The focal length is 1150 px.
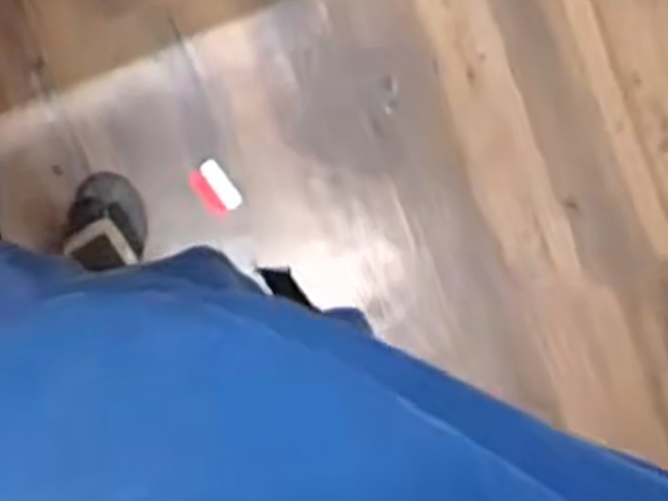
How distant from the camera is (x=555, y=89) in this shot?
176.1cm

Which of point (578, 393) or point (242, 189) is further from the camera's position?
point (578, 393)

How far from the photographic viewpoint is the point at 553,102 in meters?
1.764

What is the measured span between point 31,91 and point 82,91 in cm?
7.1

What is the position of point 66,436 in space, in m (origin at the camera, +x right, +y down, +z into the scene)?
(-0.109, 0.075, 0.462)

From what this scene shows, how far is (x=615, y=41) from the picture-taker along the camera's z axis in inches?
69.94

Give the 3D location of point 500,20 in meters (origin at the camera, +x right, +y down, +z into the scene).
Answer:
(0.243, -0.341, 1.718)

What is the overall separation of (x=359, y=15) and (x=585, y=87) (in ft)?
1.220

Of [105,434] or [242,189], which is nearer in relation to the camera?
[105,434]

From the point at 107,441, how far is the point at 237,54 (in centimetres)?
121.4

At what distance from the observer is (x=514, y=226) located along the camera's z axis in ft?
5.839

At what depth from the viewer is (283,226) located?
5.412 feet

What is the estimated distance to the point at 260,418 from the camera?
452 millimetres

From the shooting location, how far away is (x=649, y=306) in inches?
73.32

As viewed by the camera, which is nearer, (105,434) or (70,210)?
(105,434)

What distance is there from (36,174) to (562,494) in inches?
50.44

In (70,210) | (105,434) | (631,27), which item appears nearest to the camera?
(105,434)

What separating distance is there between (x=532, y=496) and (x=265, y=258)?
1.232 metres

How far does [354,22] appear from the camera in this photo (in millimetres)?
1659

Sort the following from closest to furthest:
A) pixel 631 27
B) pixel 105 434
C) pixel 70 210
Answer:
pixel 105 434 < pixel 70 210 < pixel 631 27

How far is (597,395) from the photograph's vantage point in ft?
6.057

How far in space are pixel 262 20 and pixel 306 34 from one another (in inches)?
2.66

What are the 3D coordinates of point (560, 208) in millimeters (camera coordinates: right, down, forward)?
(342, -66, 1800)
